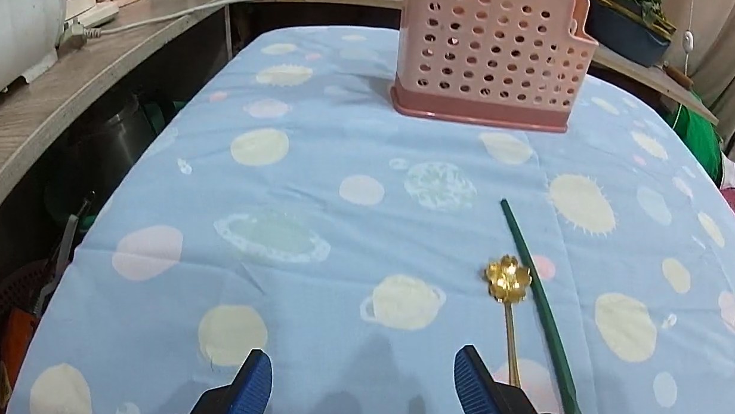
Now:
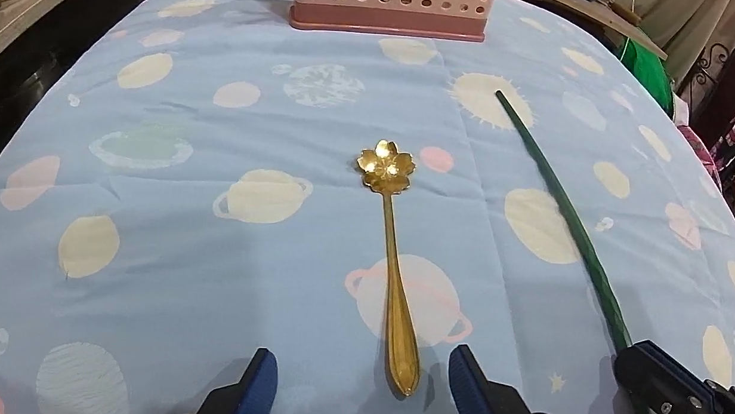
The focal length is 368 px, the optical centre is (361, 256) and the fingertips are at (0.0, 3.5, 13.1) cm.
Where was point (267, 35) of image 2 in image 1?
[378, 122]
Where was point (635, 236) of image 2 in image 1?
[692, 329]
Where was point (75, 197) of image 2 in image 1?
[208, 280]
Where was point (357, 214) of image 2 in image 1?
[484, 322]
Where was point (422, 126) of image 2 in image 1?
[528, 234]
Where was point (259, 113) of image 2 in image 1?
[387, 214]
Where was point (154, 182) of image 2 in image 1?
[296, 278]
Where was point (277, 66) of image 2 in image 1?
[394, 160]
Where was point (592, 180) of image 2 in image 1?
[661, 278]
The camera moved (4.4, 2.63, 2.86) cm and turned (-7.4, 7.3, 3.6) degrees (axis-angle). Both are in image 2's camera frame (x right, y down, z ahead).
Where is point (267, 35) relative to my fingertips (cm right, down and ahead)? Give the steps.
In image 1: (378, 122)
Lens distortion: too large to triangulate
Estimated depth ≈ 25.3 cm
Right of the camera ≈ -7.6 cm
Down from the camera ≈ -17.9 cm
Offset = (right, down, depth) - fingertips = (-7.6, -17.9, 25.3) - (0.0, 3.5, 13.1) = (-7.6, -21.4, 12.2) cm
Is that point where the fingertips would close? no
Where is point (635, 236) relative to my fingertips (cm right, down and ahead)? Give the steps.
In image 1: (692, 329)
Lens distortion: too large to triangulate
Estimated depth ≈ 18.9 cm
Right of the camera ≈ 17.8 cm
Down from the camera ≈ -1.3 cm
Offset = (right, down, depth) - fingertips = (17.8, -1.3, 18.9) - (0.0, 3.5, 13.1) = (17.8, -4.8, 5.8) cm
Is that point where the fingertips would close? no
